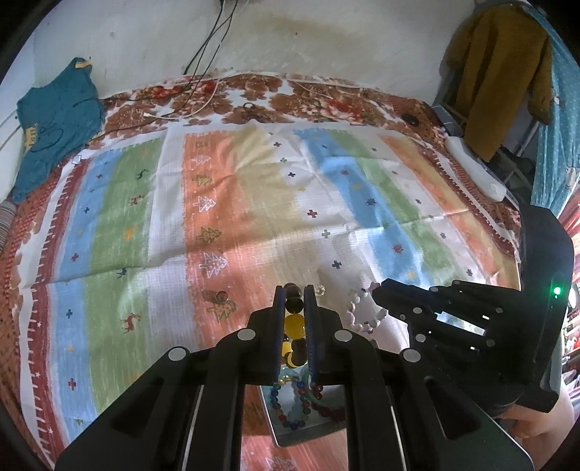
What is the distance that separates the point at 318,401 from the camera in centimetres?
22.6

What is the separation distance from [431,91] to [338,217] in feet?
4.012

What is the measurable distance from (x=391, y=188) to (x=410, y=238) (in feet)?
0.533

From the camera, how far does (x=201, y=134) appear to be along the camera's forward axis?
50.9cm

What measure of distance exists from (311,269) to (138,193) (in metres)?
0.367

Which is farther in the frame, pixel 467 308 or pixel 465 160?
pixel 465 160

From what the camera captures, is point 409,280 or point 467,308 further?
point 409,280

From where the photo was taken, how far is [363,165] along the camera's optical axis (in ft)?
1.853

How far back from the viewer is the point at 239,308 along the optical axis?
29.1 cm

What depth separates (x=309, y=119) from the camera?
0.675 metres

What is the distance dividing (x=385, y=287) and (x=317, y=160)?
0.421 metres

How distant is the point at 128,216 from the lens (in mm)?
326

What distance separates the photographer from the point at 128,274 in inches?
10.15

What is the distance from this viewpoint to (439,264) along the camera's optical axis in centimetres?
40.9

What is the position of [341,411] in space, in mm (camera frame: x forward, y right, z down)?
(221, 62, 224)

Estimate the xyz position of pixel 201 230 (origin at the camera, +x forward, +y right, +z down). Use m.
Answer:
(0.351, -0.154, -0.014)

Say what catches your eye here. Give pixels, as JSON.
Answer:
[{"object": "metal tray", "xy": [290, 436]}]

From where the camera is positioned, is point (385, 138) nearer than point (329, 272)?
No
